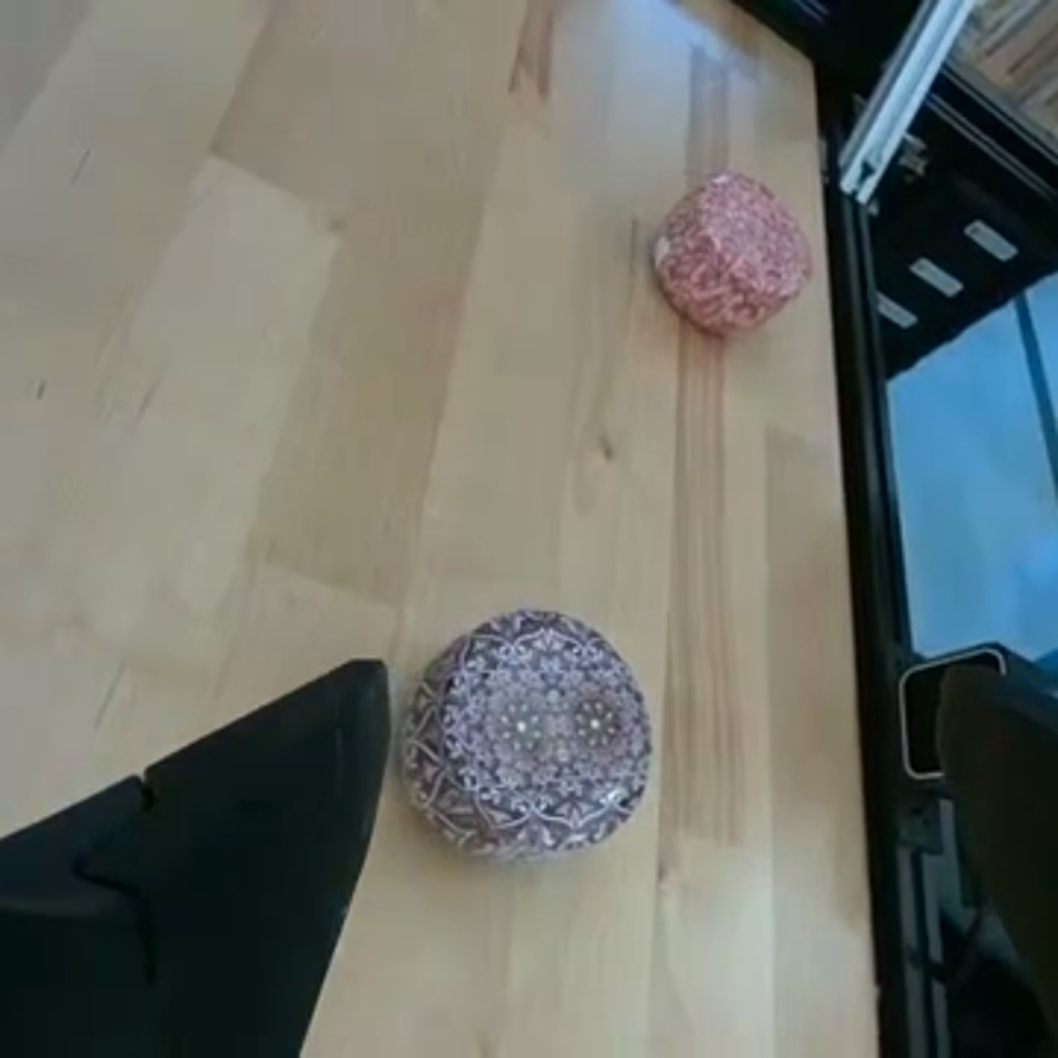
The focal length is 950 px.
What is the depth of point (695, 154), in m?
0.47
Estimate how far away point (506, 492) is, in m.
0.32
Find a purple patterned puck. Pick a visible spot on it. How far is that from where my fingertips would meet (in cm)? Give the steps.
Where the fingertips would meet: pixel (661, 704), depth ≈ 11.0 cm
Purple patterned puck: pixel (527, 718), depth ≈ 24.1 cm
Forward = object depth − fingertip depth = 24.1 − 11.0 = 13.1 cm
Right of the fingertips ≈ -2.2 cm
Down from the fingertips ≈ 2.7 cm
Total distance = √(forward² + right² + down²) = √(13.1² + (-2.2)² + 2.7²) = 13.6 cm
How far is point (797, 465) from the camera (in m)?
0.41
